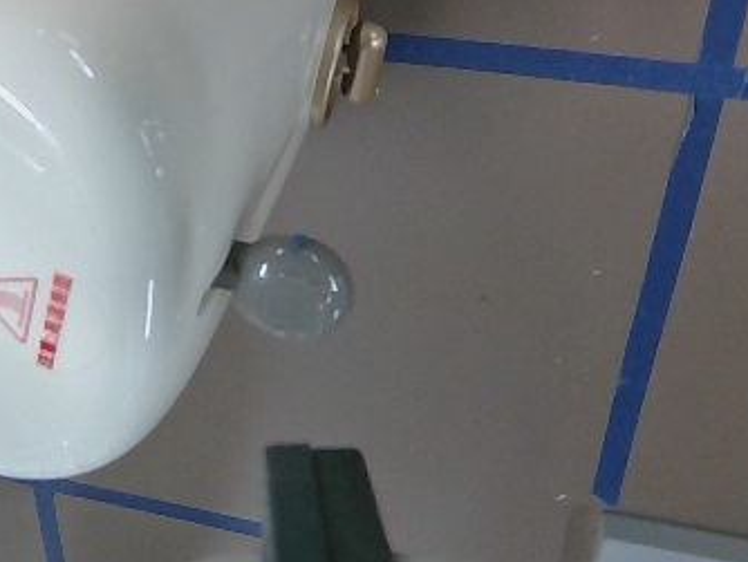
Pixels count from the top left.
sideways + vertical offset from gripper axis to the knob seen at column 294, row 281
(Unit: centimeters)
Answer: 0.1 cm left, then 2.6 cm up.
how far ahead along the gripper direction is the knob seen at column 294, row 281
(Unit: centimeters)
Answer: Roughly 4.1 cm.
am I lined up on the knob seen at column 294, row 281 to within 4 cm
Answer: Yes.
